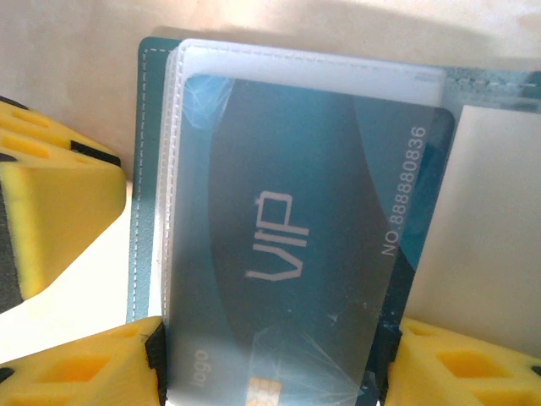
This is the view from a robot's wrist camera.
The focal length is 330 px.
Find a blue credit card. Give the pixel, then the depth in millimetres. (287, 228), 71 millimeters
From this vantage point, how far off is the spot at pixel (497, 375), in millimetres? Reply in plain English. 63 millimeters from the camera.
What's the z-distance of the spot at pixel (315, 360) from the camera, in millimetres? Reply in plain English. 78 millimeters.
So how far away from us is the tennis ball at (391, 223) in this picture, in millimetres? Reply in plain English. I can't tell, because I don't see any tennis ball.
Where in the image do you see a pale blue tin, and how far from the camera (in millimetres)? I can't spot any pale blue tin.
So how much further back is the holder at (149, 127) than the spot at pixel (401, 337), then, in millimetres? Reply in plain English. Roughly 25 millimeters.
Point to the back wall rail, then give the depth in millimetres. I'd need a view that shows the back wall rail, and this one doesn't.
